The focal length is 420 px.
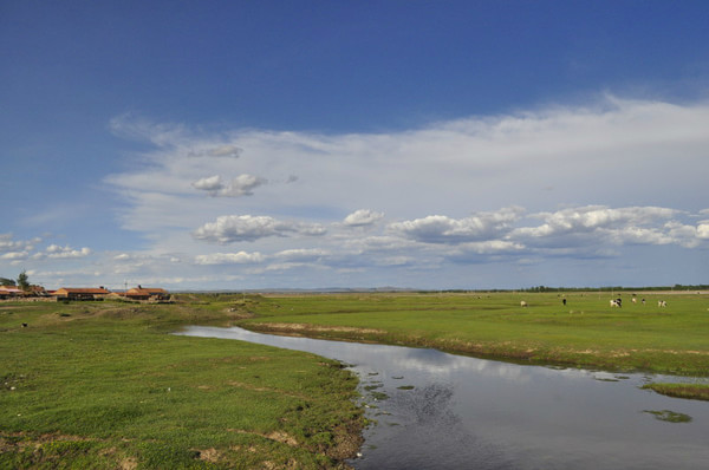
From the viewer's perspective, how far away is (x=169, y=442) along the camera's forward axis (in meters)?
19.5

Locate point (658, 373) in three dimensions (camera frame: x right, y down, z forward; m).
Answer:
(27.65, 12.62, 38.16)

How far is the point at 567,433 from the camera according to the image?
24.1 m

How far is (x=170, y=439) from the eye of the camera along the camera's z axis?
19797 mm

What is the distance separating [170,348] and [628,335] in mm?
55539

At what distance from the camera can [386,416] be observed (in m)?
27.4

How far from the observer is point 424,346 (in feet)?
192

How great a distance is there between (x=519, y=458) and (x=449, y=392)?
12.6 m

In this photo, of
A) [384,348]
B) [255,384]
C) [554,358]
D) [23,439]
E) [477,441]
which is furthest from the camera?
[384,348]

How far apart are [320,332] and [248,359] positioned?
32.4m

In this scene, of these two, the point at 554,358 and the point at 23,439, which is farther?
the point at 554,358

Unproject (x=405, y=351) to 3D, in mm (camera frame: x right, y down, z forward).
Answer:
(6690, 15149, 54656)

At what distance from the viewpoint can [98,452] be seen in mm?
18547

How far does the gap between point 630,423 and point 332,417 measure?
18.1 meters

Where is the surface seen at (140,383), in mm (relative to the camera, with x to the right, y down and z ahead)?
(-15617, 10798, 30578)

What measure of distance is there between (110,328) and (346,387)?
187ft

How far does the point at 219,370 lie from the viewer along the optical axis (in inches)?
1443

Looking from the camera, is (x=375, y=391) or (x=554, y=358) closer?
(x=375, y=391)

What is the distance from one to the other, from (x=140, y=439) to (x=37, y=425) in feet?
19.2

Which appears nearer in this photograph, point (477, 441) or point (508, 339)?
point (477, 441)

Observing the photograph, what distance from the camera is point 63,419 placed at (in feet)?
71.4

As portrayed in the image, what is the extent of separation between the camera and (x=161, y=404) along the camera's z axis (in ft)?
83.2

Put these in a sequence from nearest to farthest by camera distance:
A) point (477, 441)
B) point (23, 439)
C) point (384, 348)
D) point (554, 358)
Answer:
point (23, 439)
point (477, 441)
point (554, 358)
point (384, 348)
